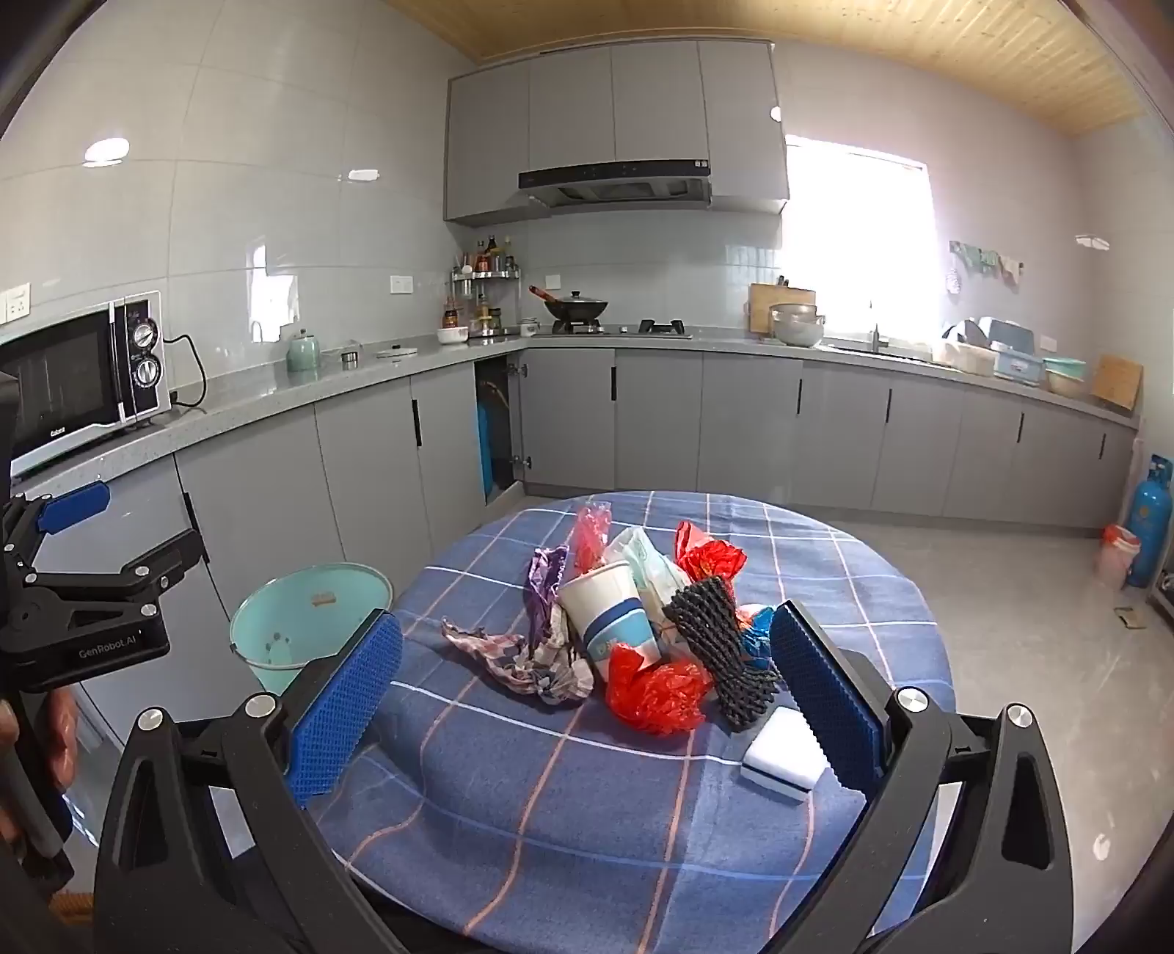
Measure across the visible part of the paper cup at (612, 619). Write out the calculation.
True size: about 5.5 cm
Edge pixels: (578, 632), (643, 609)
Size in pixels = sqrt((643 - 578)^2 + (632 - 609)^2) = 69 px
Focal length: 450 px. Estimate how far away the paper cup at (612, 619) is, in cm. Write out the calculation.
Distance from the camera = focal length * true size / size in pixels = 450 * 5.5 / 69 = 35.9 cm
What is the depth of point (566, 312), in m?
2.072
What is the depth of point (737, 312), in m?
2.196
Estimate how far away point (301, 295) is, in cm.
138.6
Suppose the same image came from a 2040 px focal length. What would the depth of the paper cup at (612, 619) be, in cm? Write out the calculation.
Distance from the camera = focal length * true size / size in pixels = 2040 * 5.5 / 69 = 162.6 cm
